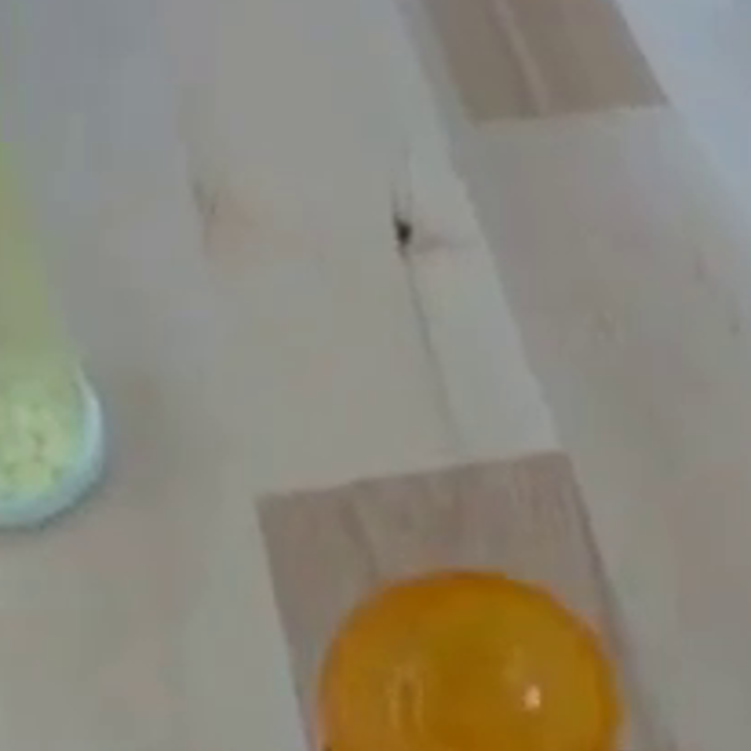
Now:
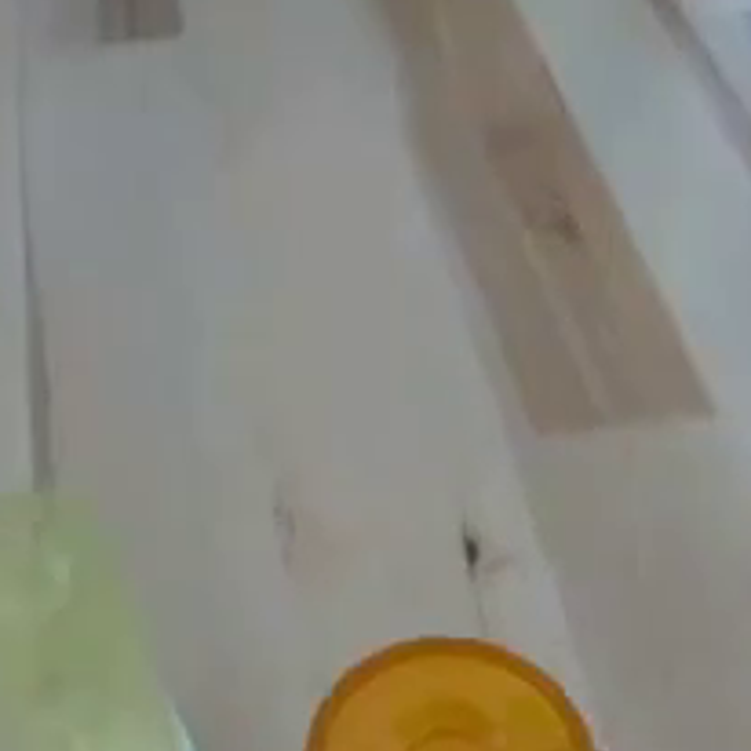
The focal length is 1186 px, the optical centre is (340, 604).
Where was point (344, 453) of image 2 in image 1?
[268, 142]
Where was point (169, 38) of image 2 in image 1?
out of view
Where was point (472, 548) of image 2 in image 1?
[404, 230]
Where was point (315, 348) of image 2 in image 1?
[237, 41]
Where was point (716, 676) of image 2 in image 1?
[662, 352]
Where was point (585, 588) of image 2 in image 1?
[524, 269]
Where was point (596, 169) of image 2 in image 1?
out of view
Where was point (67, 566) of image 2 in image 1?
out of view
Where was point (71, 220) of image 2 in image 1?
out of view
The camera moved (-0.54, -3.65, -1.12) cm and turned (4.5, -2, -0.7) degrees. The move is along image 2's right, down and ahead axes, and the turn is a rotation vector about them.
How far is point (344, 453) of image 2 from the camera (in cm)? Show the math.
In image 1: (268, 142)
Lens distortion: small
Without the rotation = (268, 142) rotated by (-4.5, 2, 0.7) degrees = (316, 246)
Disparity in y = 246 - 453 = -207 px
Pixels from centre = 246 - 604 = -358 px
Depth = (focal length · move down - pixels from centre · move ahead) / disparity = (1186 · (-3.65) - (-358) · (-1.12)) / (-207) = (-4328.9 - 400.96) / (-207) = -4729.86 / (-207) = 22.8 cm
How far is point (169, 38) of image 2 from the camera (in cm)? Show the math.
In image 1: out of view, so can't triangulate
Depth ≈ 30.8 cm
